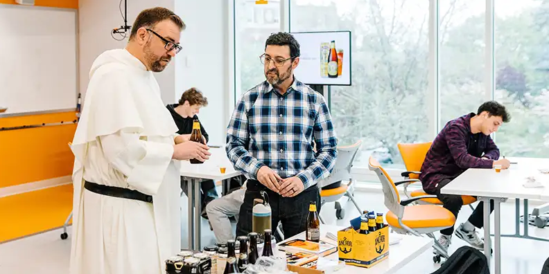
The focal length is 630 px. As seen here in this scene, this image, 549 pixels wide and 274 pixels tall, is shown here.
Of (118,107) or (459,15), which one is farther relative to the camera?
(459,15)

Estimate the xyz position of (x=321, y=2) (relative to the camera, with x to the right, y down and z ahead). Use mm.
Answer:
(614, -1769, 8290)

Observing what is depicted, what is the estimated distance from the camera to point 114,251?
2.59m

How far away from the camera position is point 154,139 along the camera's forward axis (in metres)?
2.63

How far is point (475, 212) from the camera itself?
5135 millimetres

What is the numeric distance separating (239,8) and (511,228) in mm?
4774

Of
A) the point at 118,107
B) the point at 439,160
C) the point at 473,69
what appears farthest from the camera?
the point at 473,69

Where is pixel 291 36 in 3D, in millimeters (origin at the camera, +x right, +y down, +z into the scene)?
(89, -527, 3303)

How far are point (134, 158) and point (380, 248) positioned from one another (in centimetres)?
106

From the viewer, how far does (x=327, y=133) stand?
3.38 m

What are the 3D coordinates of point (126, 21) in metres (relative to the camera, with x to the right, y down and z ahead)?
(-1.91, -1.50, 8.15)

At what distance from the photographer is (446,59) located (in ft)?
24.9

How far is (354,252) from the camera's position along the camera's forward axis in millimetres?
2555

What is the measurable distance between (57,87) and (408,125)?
4.58 meters

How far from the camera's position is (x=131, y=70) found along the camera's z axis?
2.60 metres

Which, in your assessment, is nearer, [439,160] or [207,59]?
[439,160]

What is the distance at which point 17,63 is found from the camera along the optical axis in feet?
25.5

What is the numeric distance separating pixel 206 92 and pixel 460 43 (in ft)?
10.8

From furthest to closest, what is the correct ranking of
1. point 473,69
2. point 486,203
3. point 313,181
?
point 473,69 → point 486,203 → point 313,181

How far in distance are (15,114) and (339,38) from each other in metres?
4.09

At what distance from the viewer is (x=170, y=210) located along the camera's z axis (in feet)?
9.01

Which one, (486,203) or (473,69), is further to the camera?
(473,69)

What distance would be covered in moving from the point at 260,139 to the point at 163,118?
77 cm
